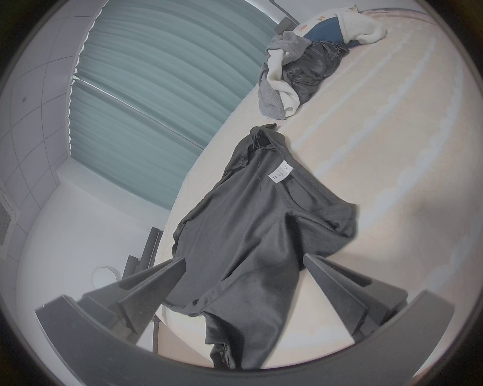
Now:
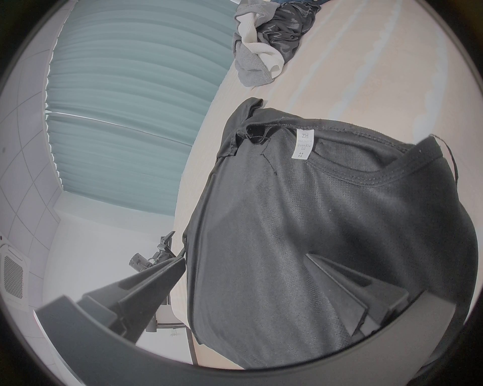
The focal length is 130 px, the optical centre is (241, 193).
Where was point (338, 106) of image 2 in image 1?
[324, 164]
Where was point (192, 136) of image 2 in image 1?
[205, 140]
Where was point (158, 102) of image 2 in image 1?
[181, 100]
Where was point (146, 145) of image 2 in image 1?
[160, 137]
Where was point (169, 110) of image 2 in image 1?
[190, 110]
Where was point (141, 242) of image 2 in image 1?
[131, 228]
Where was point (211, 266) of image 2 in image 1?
[195, 266]
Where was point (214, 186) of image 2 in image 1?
[214, 197]
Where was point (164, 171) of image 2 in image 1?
[171, 166]
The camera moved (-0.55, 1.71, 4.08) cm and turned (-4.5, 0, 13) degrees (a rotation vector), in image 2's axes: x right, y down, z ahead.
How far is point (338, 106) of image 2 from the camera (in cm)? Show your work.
Match in image 1: (324, 164)
Lens distortion: too large to triangulate
Depth ≈ 9.2 cm
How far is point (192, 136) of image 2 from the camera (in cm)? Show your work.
Match in image 1: (205, 140)
Lens distortion: small
With the camera's turn undone = (205, 140) rotated by (4.5, 0, -13) degrees = (191, 138)
Disparity in y = 138 − 136 = 2 px, too small to triangulate
Depth ≈ 149.3 cm
